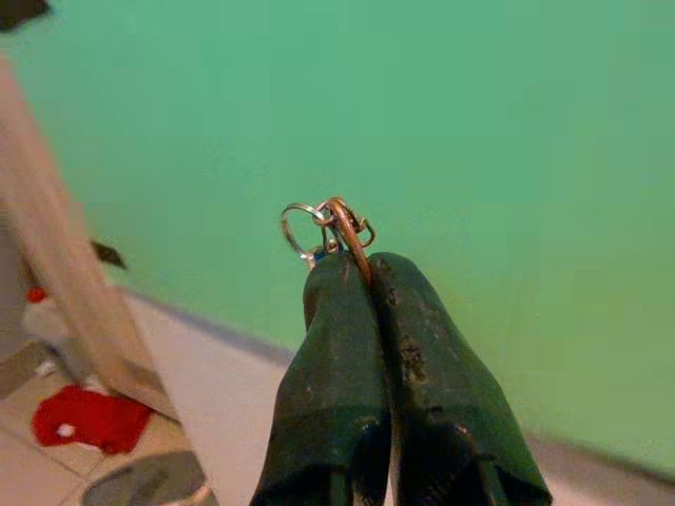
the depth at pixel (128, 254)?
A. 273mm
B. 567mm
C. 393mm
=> A
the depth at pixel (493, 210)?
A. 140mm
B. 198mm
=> A
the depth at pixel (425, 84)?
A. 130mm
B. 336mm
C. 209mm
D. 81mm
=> A
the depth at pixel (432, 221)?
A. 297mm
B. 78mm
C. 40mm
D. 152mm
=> D
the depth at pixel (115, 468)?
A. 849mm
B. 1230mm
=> A
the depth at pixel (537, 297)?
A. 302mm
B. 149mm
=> B
